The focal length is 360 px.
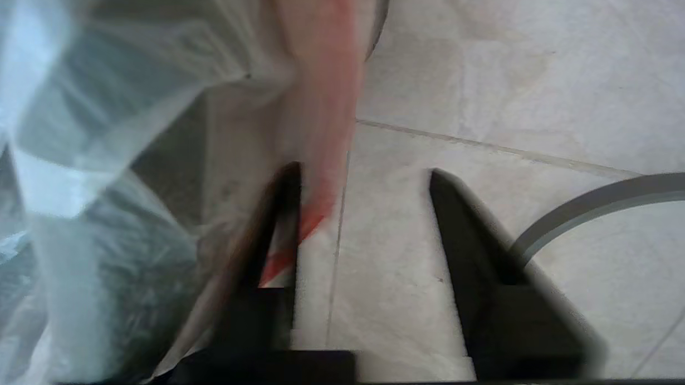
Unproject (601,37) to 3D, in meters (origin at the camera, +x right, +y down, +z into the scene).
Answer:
(0.170, -0.102, 0.233)

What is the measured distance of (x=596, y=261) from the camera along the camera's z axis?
0.304 m

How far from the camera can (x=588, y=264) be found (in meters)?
0.307

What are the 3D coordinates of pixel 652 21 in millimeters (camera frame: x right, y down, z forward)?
(193, -107, 222)

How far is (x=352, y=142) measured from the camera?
12.74 inches

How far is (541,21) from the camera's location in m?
0.239

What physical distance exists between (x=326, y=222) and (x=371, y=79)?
15.6 cm

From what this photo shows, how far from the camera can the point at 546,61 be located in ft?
0.819

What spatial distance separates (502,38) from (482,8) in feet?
0.082

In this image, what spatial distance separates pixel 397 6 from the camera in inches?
10.28

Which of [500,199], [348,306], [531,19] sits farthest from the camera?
[348,306]

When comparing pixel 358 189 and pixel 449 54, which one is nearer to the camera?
pixel 449 54

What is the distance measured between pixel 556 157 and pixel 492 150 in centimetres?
4.7

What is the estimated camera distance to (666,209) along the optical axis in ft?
0.882

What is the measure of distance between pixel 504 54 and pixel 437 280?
21.8 cm

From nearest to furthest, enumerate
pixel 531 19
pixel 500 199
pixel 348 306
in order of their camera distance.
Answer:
1. pixel 531 19
2. pixel 500 199
3. pixel 348 306

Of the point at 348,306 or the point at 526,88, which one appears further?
the point at 348,306

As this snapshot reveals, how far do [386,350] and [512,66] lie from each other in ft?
1.110

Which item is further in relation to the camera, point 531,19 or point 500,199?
point 500,199

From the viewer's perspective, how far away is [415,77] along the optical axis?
281 mm

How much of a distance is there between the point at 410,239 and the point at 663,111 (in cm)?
21.2

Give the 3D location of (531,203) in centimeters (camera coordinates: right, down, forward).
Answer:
(15.8, 0.9, 29.9)

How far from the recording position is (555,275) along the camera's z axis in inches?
12.65
